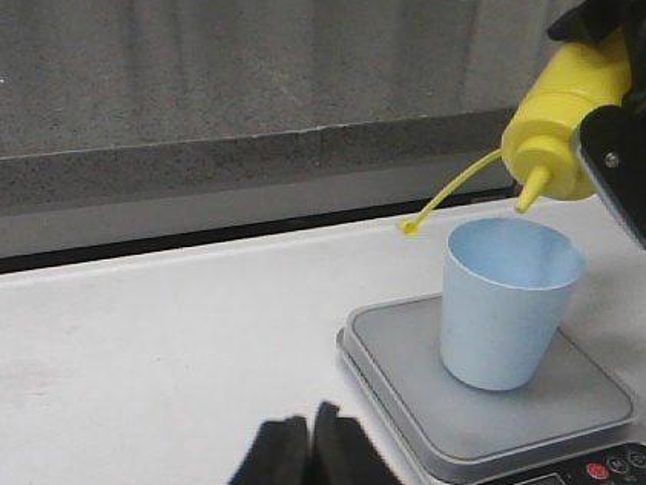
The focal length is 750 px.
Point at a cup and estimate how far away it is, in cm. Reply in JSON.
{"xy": [513, 270], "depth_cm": 45.8}
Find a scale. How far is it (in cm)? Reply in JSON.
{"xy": [543, 473], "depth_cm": 41.7}
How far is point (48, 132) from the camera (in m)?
0.568
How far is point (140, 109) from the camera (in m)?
0.615
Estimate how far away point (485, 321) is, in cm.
41.1
